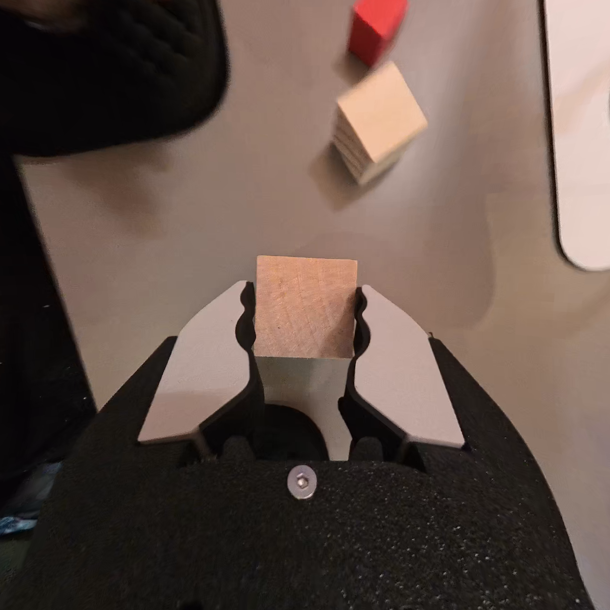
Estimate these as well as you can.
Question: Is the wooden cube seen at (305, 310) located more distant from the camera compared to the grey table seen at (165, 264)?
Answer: no

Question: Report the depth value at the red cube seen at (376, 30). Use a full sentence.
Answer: The camera depth at the red cube seen at (376, 30) is 15.6cm.

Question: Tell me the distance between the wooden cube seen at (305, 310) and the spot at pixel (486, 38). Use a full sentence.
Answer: The spot at pixel (486, 38) lies at a distance from the wooden cube seen at (305, 310) of about 23.5cm.

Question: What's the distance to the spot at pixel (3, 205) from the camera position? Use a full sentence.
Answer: The camera is separated from the spot at pixel (3, 205) by 18.7cm.

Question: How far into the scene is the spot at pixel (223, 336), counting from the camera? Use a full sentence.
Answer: The spot at pixel (223, 336) appears at a camera distance of 9.0cm.

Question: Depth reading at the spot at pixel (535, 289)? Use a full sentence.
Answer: From where the picture was taken, the spot at pixel (535, 289) is about 20.1cm away.

